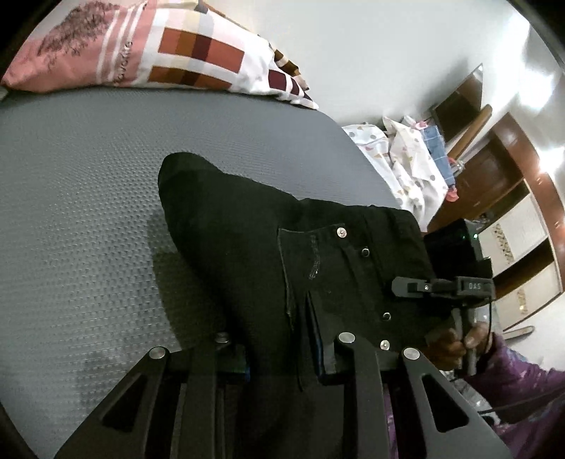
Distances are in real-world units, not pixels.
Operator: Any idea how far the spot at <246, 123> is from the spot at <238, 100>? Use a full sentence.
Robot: Taking depth into account, the spot at <246, 123> and the spot at <238, 100> are 9.0cm apart.
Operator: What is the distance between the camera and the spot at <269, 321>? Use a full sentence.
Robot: The spot at <269, 321> lies at roughly 11.0cm from the camera.
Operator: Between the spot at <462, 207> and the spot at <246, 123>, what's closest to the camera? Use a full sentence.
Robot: Of the spot at <462, 207> and the spot at <246, 123>, nearest the camera position is the spot at <246, 123>.
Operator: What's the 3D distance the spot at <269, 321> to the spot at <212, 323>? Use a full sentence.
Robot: Between the spot at <269, 321> and the spot at <212, 323>, the distance is 6.7cm.
